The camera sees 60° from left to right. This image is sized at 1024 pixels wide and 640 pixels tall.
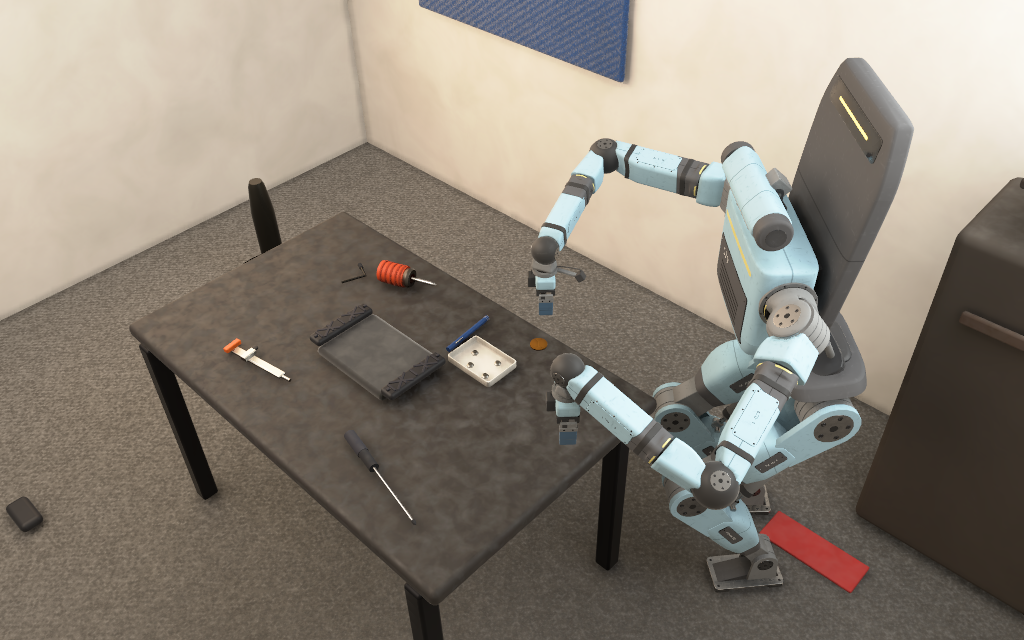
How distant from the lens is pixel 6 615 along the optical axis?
2.881m

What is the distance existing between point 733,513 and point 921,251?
113.9 cm

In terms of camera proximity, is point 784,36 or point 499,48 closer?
point 784,36

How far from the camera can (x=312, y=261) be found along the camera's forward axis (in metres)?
2.980

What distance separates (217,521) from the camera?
3.143 metres

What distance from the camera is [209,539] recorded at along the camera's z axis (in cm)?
308.6

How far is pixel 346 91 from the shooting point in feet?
15.924

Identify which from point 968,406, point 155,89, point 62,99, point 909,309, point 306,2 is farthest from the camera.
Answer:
point 306,2

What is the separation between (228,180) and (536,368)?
2.631 m

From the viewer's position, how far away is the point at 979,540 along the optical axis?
276.5 centimetres

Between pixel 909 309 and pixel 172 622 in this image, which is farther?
pixel 909 309

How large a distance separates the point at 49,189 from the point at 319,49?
4.892 ft

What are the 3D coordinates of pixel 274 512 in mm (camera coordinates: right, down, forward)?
(-840, 681, 3167)

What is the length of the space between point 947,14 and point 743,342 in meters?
1.205

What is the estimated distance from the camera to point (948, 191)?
2.843 metres

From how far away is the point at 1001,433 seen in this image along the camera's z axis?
8.276 feet

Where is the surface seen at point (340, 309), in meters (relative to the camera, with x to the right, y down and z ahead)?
(-0.534, -0.033, 2.789)

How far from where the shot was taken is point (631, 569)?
116.60 inches

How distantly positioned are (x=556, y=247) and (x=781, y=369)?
0.721 meters

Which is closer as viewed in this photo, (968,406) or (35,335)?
(968,406)

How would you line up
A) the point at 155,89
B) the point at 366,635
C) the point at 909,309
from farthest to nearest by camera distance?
the point at 155,89 > the point at 909,309 > the point at 366,635

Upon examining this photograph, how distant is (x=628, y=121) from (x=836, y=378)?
1.652 m

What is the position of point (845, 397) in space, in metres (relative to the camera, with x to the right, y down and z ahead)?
(0.873, 0.203, 2.345)
